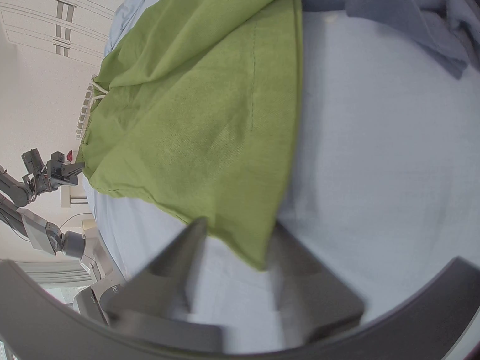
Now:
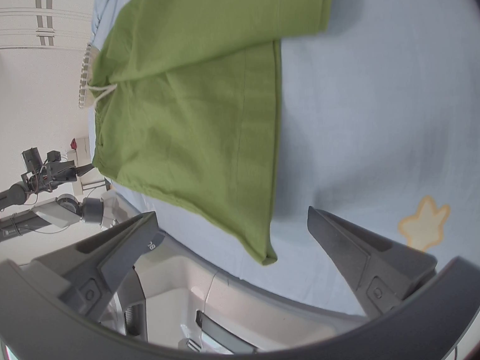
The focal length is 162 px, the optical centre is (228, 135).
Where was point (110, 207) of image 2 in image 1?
[91, 247]
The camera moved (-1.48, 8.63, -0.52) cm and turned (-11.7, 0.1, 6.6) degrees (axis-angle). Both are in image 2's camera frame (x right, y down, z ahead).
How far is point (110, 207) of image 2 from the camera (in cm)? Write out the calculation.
In image 1: (91, 247)
Lens distortion: too large to triangulate
Depth ~ 39.7 cm
